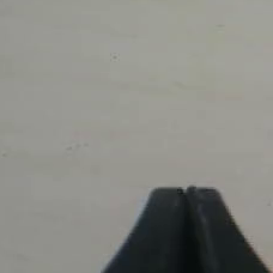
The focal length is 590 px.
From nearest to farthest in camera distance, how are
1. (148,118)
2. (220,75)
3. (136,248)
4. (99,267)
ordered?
1. (136,248)
2. (99,267)
3. (148,118)
4. (220,75)

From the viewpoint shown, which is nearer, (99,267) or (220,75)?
(99,267)

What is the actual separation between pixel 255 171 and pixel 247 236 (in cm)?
5.5

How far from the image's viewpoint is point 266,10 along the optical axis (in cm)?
55.1

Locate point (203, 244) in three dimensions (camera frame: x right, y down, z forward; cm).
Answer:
(1.0, 1.7, 9.3)

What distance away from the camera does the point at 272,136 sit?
0.412 meters

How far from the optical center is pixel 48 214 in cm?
33.6

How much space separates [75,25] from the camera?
0.482 meters

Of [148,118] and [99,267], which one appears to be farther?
[148,118]

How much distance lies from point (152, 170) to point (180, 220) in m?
0.270

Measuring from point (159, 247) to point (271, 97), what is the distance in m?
0.369

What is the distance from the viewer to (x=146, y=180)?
1.198 ft

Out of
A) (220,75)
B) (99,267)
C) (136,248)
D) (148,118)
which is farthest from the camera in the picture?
(220,75)

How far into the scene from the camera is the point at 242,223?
0.350 m

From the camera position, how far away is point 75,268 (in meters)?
0.314

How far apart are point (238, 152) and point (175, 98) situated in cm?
6.5

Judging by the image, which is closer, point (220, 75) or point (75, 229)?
point (75, 229)

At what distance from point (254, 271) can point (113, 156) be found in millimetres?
293

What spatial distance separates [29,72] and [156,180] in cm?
13.1

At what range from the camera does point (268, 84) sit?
1.505 ft

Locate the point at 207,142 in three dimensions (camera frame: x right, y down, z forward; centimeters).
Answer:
(4.8, 0.4, 39.8)

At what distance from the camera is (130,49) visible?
466 mm

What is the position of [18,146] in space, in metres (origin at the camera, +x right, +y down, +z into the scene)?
(-0.072, 0.006, 0.372)
